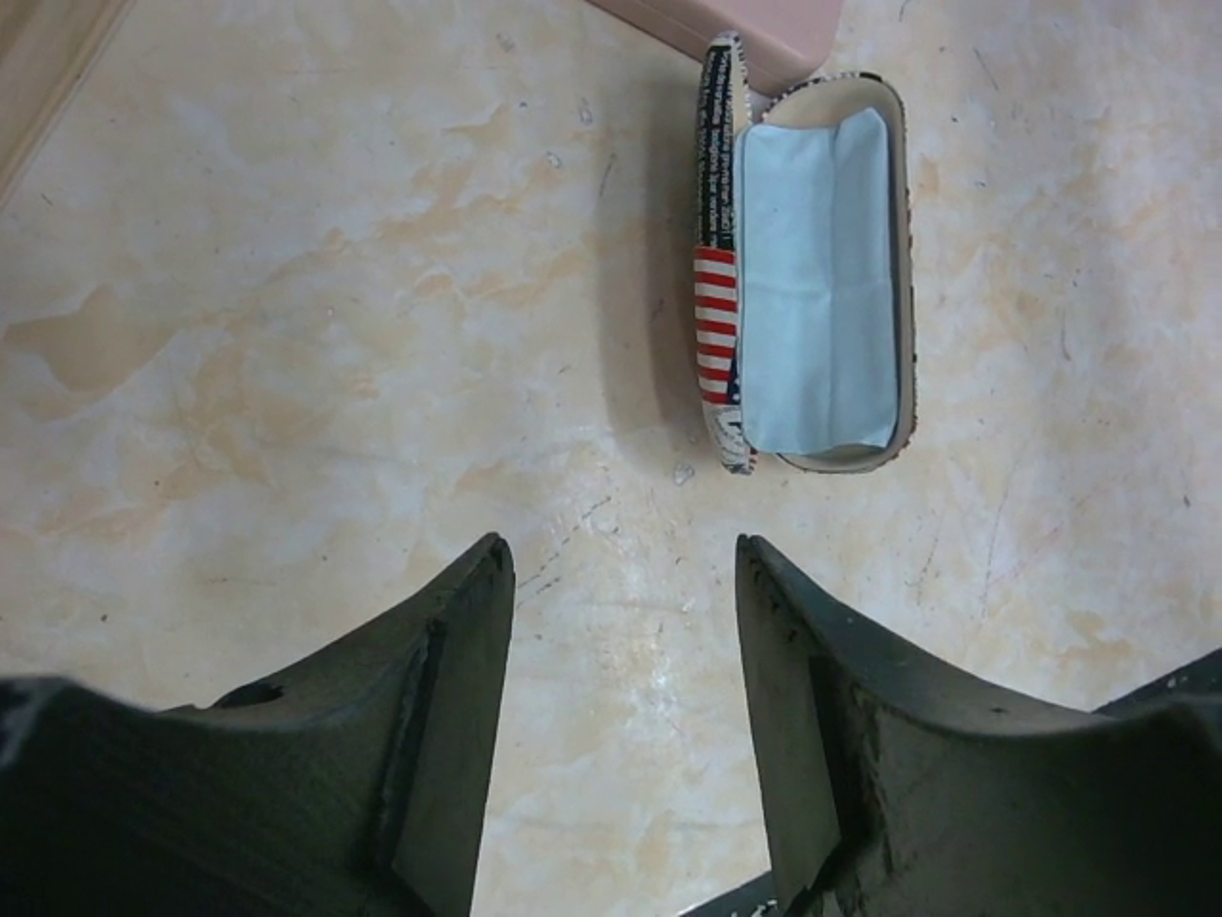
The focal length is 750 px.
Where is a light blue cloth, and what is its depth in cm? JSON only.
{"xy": [812, 195], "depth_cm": 30.7}
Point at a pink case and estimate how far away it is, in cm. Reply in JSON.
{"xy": [787, 33], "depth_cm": 29.3}
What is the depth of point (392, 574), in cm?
25.0
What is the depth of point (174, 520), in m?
0.227
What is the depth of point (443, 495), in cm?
25.9
